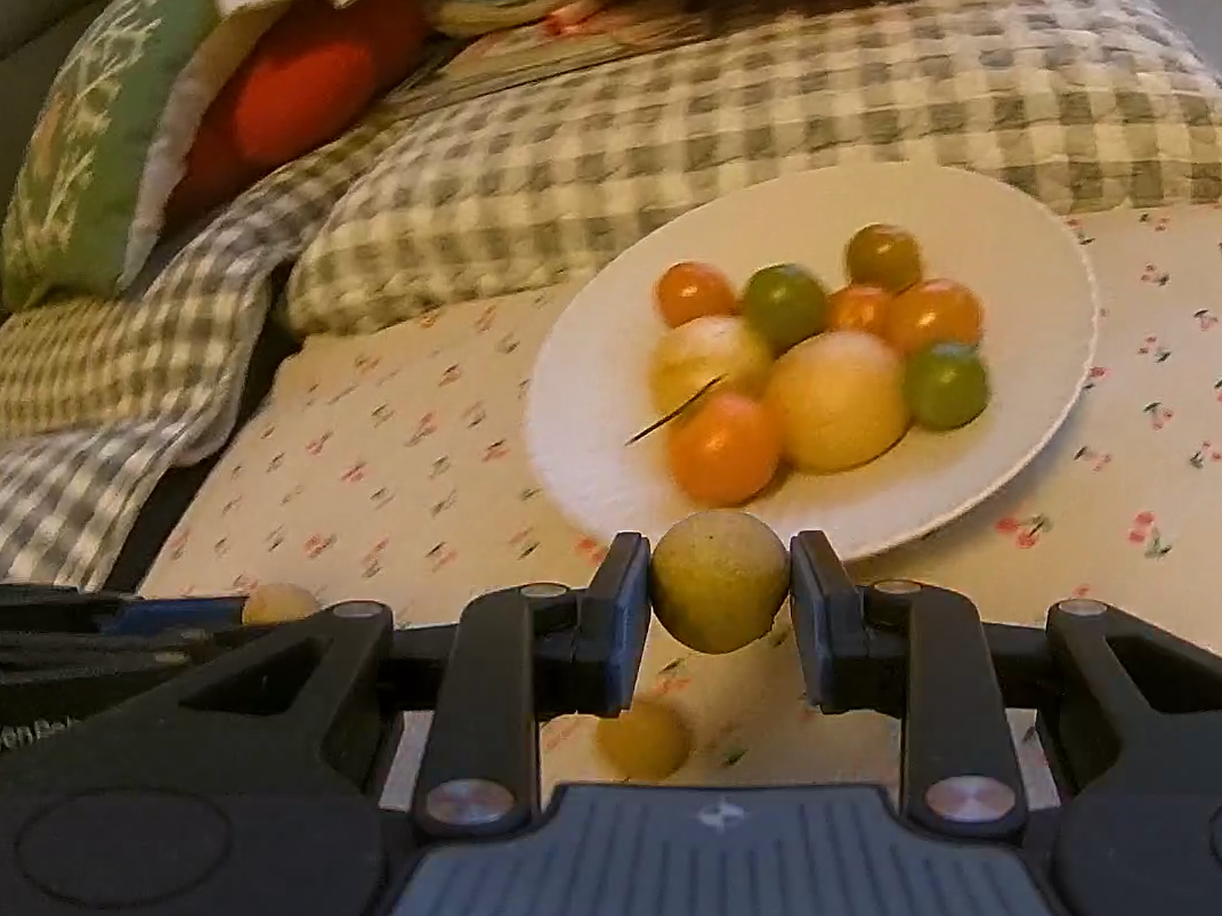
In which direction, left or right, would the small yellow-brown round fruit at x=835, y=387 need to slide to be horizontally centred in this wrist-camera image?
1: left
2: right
1: left
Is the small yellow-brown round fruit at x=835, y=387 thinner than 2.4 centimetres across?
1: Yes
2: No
2: No
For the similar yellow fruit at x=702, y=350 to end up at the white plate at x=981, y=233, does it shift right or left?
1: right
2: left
1: right
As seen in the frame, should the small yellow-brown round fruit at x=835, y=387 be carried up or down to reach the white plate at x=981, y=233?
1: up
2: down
1: up
